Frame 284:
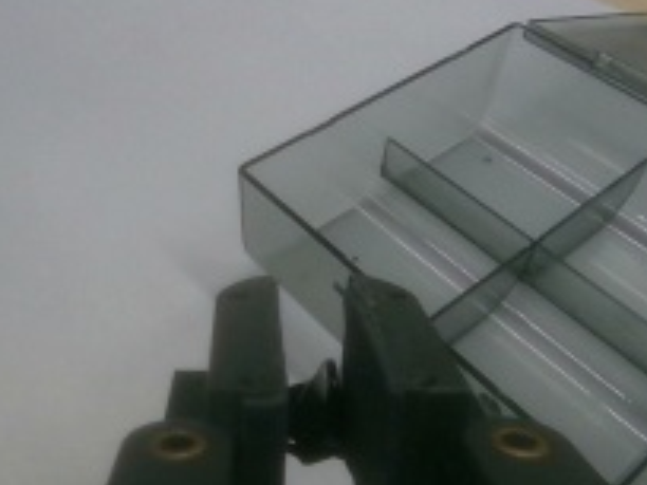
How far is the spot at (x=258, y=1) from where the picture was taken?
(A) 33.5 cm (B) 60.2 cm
A
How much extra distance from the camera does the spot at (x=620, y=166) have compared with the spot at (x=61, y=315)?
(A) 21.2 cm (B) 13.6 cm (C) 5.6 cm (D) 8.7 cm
C
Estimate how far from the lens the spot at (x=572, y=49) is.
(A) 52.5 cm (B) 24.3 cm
B
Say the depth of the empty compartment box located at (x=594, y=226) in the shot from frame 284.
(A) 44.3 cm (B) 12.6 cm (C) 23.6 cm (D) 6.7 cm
C
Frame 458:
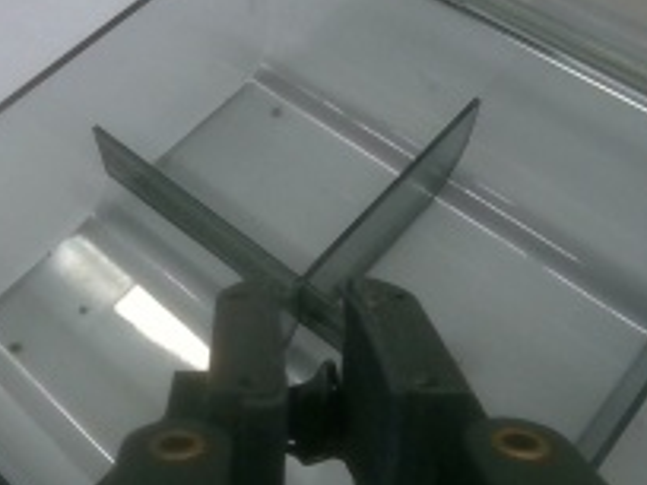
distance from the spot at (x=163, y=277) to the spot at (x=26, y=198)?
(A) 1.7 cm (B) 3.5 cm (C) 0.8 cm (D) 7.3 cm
B
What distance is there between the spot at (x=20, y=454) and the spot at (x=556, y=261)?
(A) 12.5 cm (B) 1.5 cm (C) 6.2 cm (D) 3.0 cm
A
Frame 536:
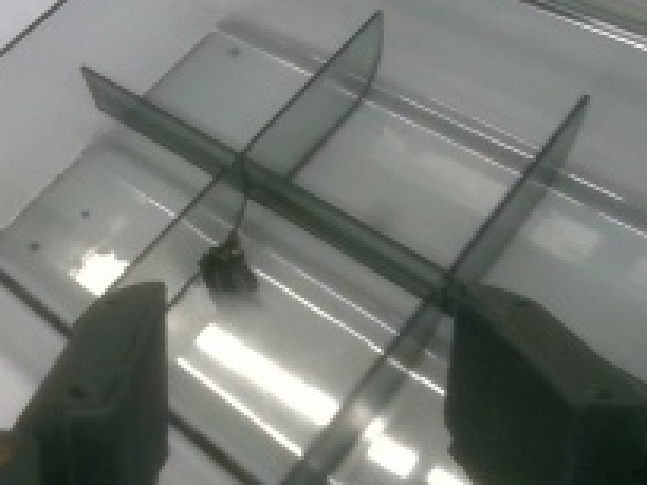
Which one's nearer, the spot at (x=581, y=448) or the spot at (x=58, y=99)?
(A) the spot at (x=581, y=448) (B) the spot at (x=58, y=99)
A
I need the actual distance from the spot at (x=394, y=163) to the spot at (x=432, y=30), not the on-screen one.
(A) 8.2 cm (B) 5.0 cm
B
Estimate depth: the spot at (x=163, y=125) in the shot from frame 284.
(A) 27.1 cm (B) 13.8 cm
A
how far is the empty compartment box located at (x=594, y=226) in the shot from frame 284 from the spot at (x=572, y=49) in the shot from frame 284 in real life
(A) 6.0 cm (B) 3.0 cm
A
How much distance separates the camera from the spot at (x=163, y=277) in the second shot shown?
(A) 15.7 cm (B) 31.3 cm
A
